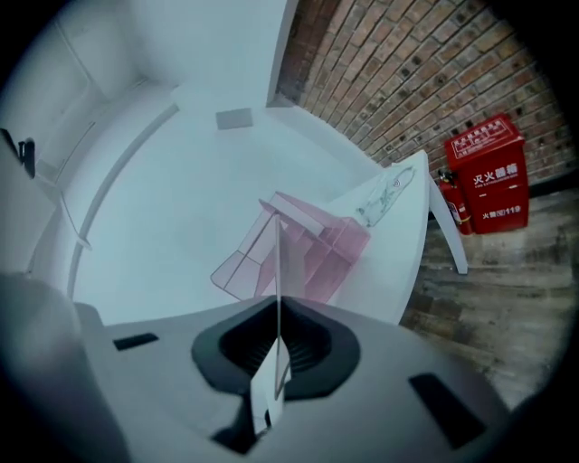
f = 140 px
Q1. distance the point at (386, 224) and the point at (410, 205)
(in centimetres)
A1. 7.0 cm

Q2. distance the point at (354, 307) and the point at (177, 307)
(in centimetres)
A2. 85.3 cm

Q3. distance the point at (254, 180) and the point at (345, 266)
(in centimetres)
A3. 64.6 cm

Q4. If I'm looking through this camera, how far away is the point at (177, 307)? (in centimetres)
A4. 58.2 cm

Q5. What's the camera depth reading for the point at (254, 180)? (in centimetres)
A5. 73.4 cm

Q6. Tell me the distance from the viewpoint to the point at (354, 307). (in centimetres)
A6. 25.4 cm

